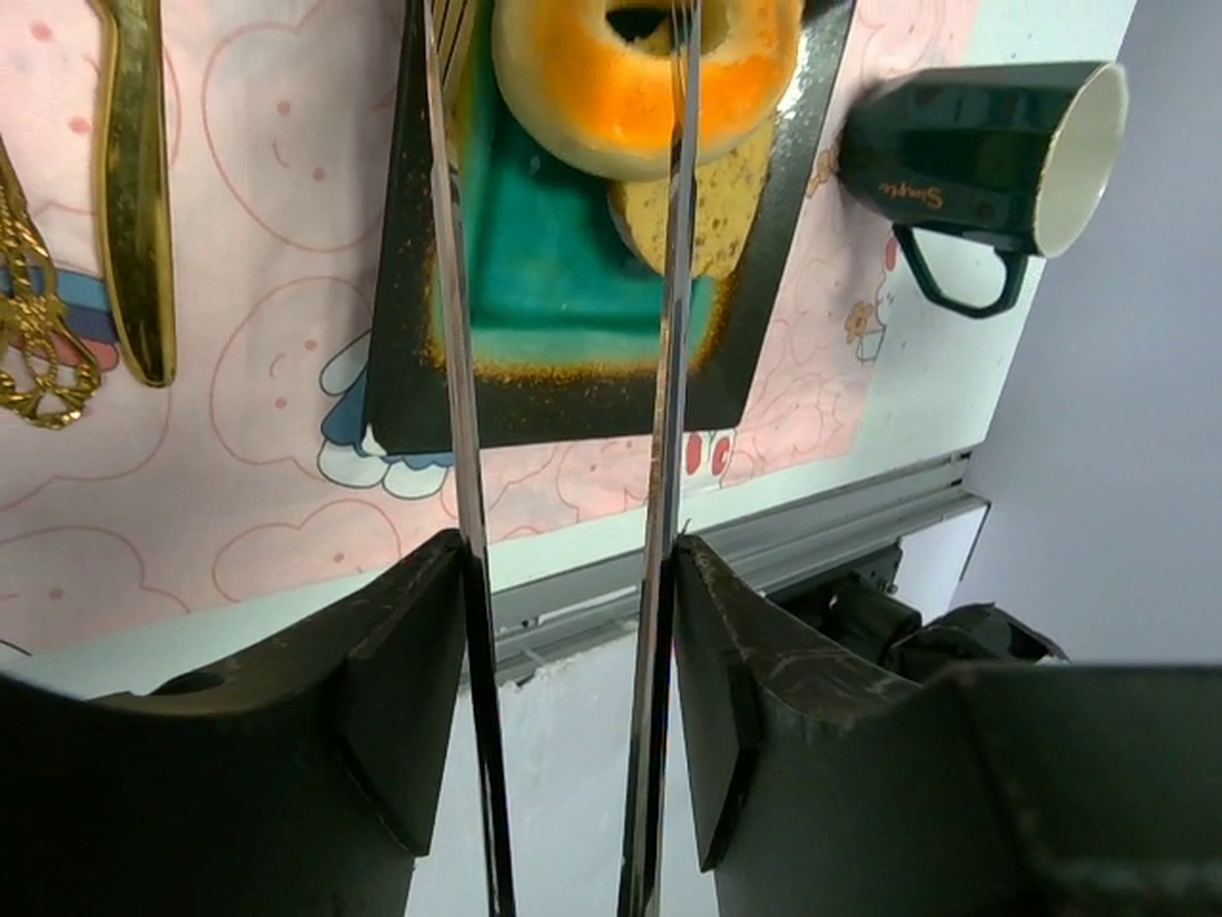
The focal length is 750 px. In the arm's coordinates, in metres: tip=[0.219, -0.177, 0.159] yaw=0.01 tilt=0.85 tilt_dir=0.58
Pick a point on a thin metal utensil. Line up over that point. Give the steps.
Thin metal utensil: at (655, 587)
Spot straight below the gripper: (276, 373)
Gap right in the picture ≈ 0.009 m
Gap up in the picture ≈ -0.005 m
Picture right, in the arm's axes = (cos(yaw), sin(yaw)) = (cos(0.01), sin(0.01)) = (1.000, 0.010)
Picture up, in the arm's axes = (-sin(yaw), cos(yaw)) = (-0.010, 1.000)
Move = gap right · picture right + gap up · picture up = 0.009 · (1.000, 0.010) + (-0.005) · (-0.010, 1.000) = (0.009, -0.005) m
New position = tip + move = (0.219, -0.177) + (0.009, -0.005) = (0.228, -0.182) m
Length of the move = √(0.009² + (-0.005)²) = 0.010 m
Lined up to begin with (within 0.02 m)? 0.010 < 0.02, so yes
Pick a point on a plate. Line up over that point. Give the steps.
Plate: at (566, 306)
Spot straight below the gripper: (276, 373)
Gap right in the picture ≈ 0.115 m
Gap up in the picture ≈ 0.003 m
Picture right, in the arm's axes = (cos(yaw), sin(yaw)) = (cos(0.01), sin(0.01)) = (1.000, 0.010)
Picture up, in the arm's axes = (-sin(yaw), cos(yaw)) = (-0.010, 1.000)
Move = gap right · picture right + gap up · picture up = 0.115 · (1.000, 0.010) + 0.003 · (-0.010, 1.000) = (0.115, 0.004) m
New position = tip + move = (0.219, -0.177) + (0.115, 0.004) = (0.334, -0.173) m
Length of the move = √(0.115² + 0.004²) = 0.115 m
Lined up to begin with (within 0.02 m)? 0.115 ≥ 0.02, so no
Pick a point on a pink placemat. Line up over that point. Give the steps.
Pink placemat: at (210, 491)
Spot straight below the gripper: (276, 373)
Gap right in the picture ≈ -0.027 m
Gap up in the picture ≈ -0.035 m
Picture right, in the arm's axes = (cos(yaw), sin(yaw)) = (cos(0.01), sin(0.01)) = (1.000, 0.010)
Picture up, in the arm's axes = (-sin(yaw), cos(yaw)) = (-0.010, 1.000)
Move = gap right · picture right + gap up · picture up = -0.027 · (1.000, 0.010) + (-0.035) · (-0.010, 1.000) = (-0.027, -0.035) m
New position = tip + move = (0.219, -0.177) + (-0.027, -0.035) = (0.192, -0.212) m
Length of the move = √((-0.027)² + (-0.035)²) = 0.044 m
Lined up to begin with (within 0.02 m)? 0.044 ≥ 0.02, so no
